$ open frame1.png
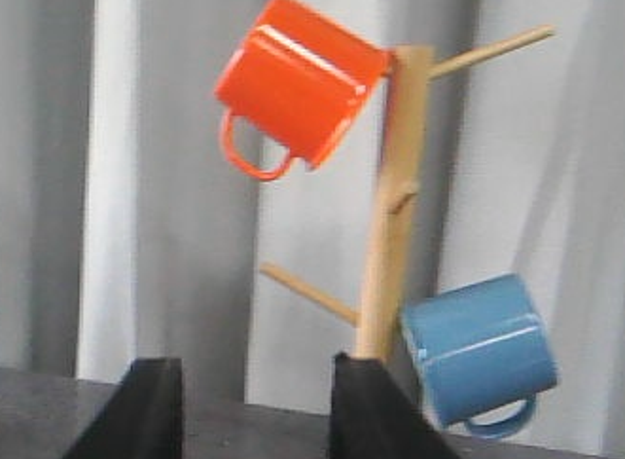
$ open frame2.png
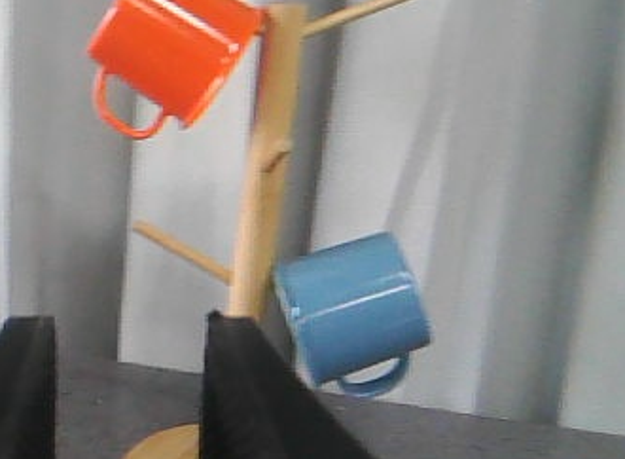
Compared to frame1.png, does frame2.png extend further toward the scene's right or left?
Right
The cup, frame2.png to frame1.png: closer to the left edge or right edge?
Right edge
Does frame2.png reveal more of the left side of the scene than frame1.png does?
No
